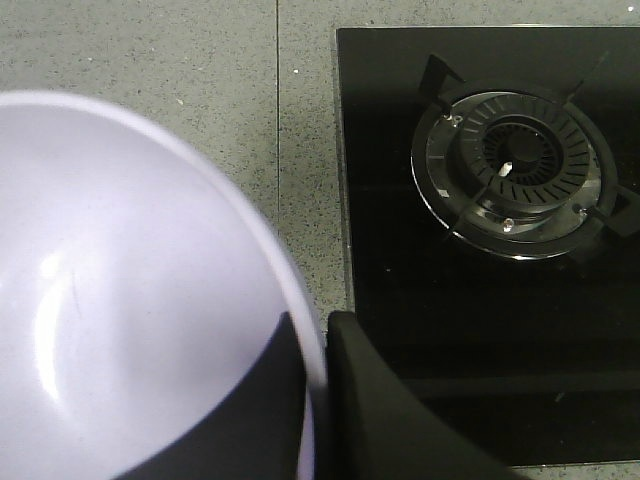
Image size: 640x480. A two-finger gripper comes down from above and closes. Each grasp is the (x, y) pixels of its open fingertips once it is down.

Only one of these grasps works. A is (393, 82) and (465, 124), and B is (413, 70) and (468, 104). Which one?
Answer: B

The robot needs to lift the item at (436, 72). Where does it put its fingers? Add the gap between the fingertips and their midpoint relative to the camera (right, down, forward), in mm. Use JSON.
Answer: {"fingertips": [[412, 77], [471, 90]], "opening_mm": 53, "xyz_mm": [106, -123, 441]}

